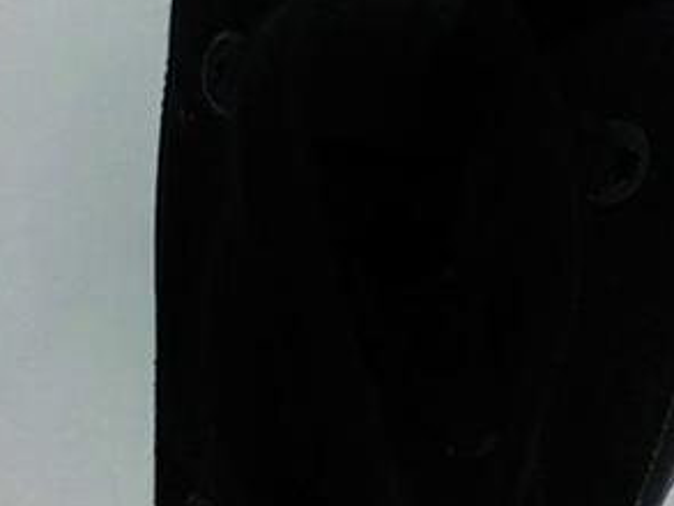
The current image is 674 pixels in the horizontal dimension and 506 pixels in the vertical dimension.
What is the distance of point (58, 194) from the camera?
0.19 meters

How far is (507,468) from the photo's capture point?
3.50 inches

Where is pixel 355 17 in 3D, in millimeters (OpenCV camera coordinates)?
(2, -26, 86)

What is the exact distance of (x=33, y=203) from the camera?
195 millimetres

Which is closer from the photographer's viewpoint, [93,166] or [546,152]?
[546,152]

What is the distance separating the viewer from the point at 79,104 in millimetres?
194

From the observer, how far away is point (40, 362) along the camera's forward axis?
0.636 ft

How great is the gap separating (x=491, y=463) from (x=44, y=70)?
16.0 centimetres

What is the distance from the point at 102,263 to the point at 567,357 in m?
0.13

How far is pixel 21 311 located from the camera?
0.20m

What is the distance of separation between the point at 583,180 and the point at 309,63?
3.3 cm

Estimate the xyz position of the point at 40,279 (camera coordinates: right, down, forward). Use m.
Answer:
(-0.076, 0.007, 0.194)

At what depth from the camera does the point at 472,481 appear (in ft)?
0.29

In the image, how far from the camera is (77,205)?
19.3cm

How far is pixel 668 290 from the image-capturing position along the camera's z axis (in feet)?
0.28

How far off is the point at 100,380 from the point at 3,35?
0.316ft

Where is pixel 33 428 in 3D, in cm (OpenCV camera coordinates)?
(-7.9, 4.6, 19.4)

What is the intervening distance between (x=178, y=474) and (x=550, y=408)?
63mm

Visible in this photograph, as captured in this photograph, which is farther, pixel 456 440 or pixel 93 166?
pixel 93 166

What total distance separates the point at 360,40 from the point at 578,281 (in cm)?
3.7
